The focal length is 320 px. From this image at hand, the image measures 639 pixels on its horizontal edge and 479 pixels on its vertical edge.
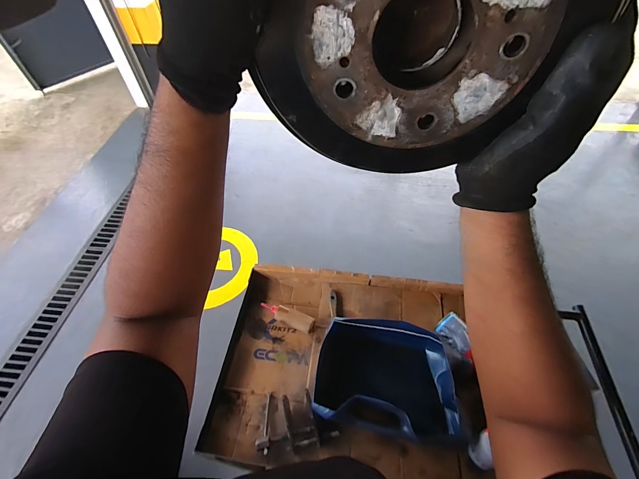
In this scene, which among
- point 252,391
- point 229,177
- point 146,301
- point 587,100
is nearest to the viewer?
point 587,100

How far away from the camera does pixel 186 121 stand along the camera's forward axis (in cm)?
22.5

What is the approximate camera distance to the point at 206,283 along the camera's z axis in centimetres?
34.1

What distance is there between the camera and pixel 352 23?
0.20 m

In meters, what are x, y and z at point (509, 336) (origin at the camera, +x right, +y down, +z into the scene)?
(0.178, 0.091, 0.300)

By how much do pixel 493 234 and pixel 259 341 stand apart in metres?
0.71

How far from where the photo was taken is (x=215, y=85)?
21.7 cm

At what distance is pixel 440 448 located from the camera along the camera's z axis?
689 mm

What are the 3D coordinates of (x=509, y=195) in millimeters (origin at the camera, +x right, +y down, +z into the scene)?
(154, -35, 259)

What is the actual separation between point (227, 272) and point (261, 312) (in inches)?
46.16

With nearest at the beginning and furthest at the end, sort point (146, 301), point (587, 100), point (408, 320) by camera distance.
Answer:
point (587, 100)
point (146, 301)
point (408, 320)

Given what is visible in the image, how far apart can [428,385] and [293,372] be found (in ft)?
1.07

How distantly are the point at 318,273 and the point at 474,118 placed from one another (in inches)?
28.20

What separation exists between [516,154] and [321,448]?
0.69 m

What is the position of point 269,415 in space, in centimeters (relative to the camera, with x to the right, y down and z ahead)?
(-11.6, 41.1, 74.7)

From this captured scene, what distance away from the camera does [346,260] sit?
210.4 centimetres

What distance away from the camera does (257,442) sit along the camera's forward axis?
69.7 centimetres

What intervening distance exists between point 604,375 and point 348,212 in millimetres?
1680

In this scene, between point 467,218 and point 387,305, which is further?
point 387,305

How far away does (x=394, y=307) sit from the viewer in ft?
2.90

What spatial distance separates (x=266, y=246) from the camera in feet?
7.18

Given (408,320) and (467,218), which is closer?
(467,218)

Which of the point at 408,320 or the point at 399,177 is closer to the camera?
the point at 408,320
